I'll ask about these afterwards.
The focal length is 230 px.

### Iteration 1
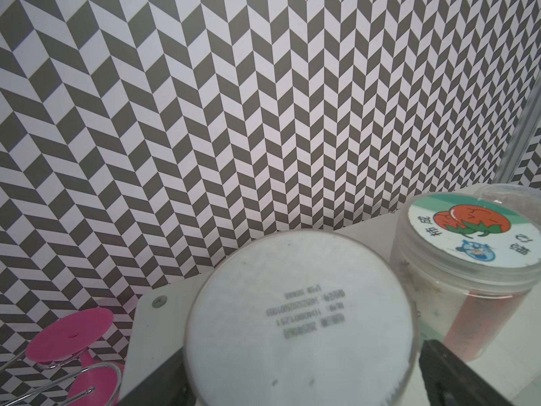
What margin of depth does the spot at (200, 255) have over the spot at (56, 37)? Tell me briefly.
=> by 15.0 cm
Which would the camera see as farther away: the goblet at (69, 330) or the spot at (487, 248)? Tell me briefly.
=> The goblet at (69, 330), I'd say.
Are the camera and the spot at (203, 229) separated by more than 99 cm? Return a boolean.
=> False
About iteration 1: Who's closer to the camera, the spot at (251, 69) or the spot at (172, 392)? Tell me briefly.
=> The spot at (172, 392), I think.

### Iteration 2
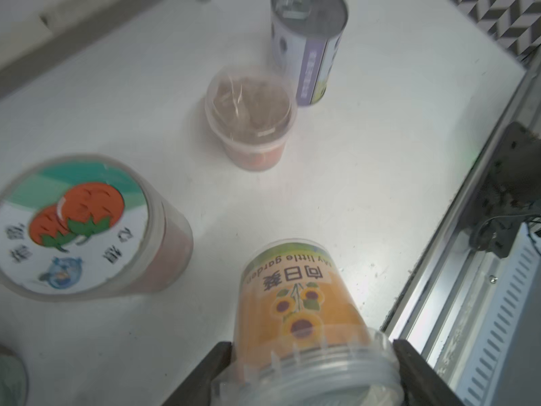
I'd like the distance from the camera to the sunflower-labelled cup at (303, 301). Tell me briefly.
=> Looks like 7.8 cm.
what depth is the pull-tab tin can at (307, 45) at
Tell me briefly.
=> That's 22.1 cm.
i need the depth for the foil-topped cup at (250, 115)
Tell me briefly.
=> About 21.1 cm from the camera.
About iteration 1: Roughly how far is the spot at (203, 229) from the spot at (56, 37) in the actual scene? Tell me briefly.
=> Roughly 25.8 cm in a straight line.

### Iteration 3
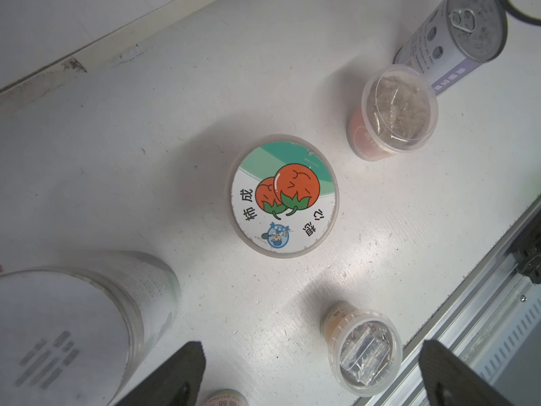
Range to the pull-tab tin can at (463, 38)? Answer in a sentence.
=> The camera is 20.3 cm from the pull-tab tin can at (463, 38).
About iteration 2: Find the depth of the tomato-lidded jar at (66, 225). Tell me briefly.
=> Depth: 15.2 cm.
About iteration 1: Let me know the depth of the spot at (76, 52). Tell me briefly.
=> It's about 27.9 cm away.
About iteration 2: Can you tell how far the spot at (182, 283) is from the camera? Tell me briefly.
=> It's roughly 22.5 cm from the lens.
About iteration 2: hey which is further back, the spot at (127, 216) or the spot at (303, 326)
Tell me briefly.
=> the spot at (127, 216)
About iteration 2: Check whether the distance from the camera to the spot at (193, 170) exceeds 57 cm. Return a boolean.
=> False
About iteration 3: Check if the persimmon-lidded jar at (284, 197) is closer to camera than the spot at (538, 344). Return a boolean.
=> True
